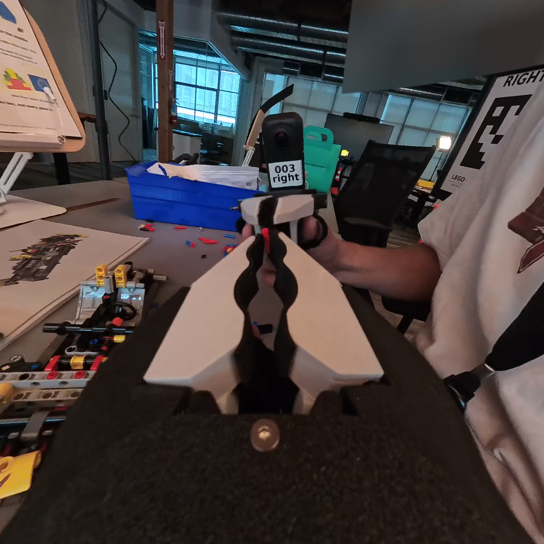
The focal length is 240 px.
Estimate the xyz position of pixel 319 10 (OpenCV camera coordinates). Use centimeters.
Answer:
(81.4, -448.9, 405.2)

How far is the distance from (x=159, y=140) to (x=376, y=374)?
4941mm

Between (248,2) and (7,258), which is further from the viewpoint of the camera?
(248,2)

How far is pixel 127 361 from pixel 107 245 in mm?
397

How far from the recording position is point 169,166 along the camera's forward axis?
40.7 centimetres

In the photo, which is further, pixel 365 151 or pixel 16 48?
pixel 365 151

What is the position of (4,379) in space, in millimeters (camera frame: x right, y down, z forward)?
(-176, 70, 159)

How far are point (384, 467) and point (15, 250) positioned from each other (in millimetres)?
471

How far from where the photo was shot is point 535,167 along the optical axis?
9.36 inches

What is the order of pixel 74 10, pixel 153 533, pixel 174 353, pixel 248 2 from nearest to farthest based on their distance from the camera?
pixel 153 533, pixel 174 353, pixel 74 10, pixel 248 2

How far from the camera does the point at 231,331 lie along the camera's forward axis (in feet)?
0.255

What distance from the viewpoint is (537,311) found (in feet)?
0.648

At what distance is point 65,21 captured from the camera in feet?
10.871

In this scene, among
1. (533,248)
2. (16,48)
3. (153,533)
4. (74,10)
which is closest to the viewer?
(153,533)

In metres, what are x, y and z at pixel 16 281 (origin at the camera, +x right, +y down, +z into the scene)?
(-0.292, 0.010, 0.274)

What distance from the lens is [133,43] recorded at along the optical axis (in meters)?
4.465

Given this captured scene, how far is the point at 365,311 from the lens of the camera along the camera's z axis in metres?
0.086

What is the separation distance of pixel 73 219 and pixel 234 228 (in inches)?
12.11

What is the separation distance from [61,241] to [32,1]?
502.4 cm

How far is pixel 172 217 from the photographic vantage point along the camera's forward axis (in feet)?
1.718

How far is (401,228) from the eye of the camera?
4248 millimetres

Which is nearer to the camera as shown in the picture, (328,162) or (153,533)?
(153,533)

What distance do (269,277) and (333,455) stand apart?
0.256 metres
